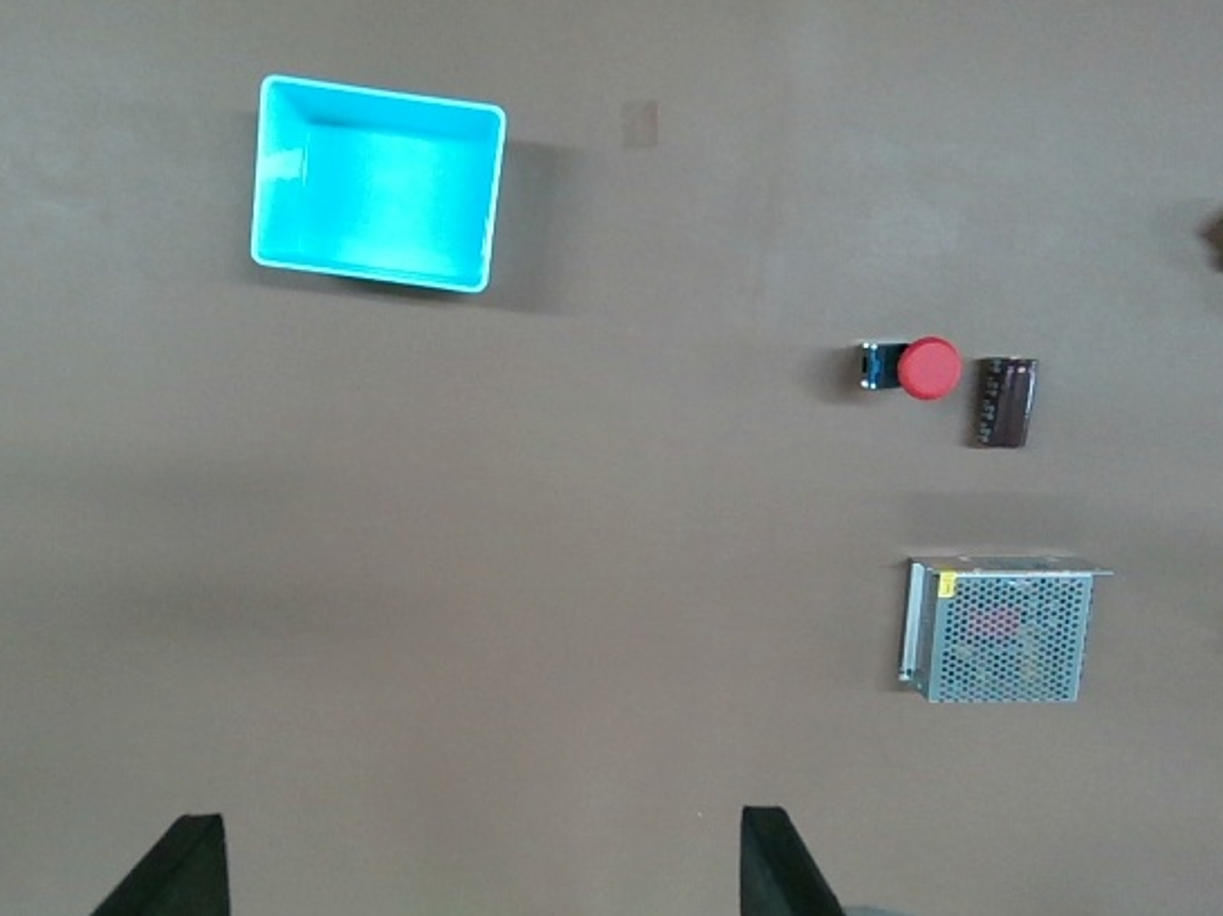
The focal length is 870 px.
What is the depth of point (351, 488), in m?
0.622
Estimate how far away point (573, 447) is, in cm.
61.8
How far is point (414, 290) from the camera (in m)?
0.595
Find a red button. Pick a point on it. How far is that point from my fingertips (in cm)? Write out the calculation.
Where the fingertips would meet: at (488, 830), depth ~ 16.4 cm
Red button: at (927, 369), depth ~ 53.4 cm
Forward = object depth - fingertip depth = 53.4 - 16.4 = 37.0 cm
Right of the fingertips ~ 24.7 cm
Down from the fingertips ~ -14.4 cm
Total distance = sqrt(forward**2 + right**2 + down**2) = sqrt(37.0**2 + 24.7**2 + (-14.4)**2) = 46.8 cm
